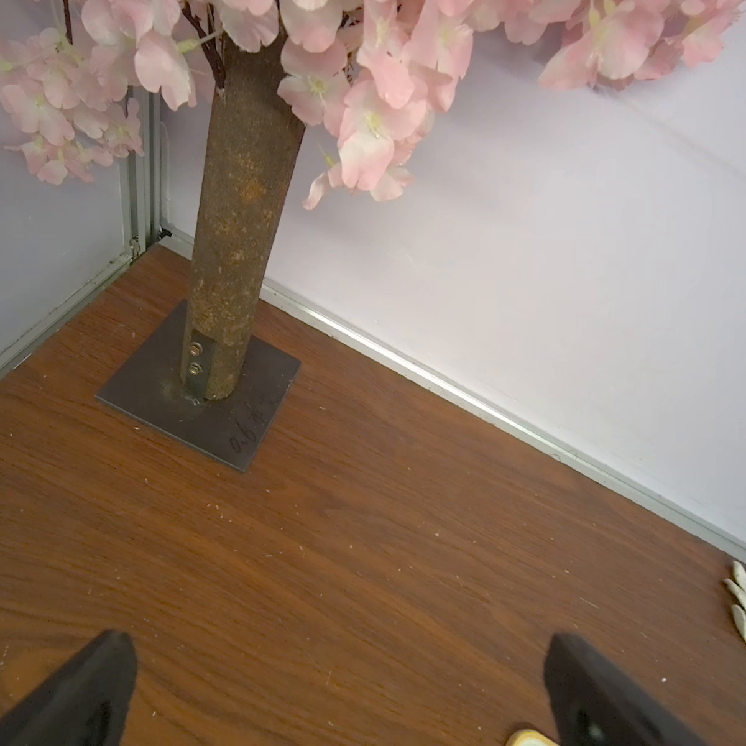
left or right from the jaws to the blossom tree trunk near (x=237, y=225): left
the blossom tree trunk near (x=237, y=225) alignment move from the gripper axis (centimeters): 6.3 left / 6.1 up
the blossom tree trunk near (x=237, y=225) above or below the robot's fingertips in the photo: above
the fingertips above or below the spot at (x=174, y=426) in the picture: below
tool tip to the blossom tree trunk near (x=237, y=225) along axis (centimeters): 21.4
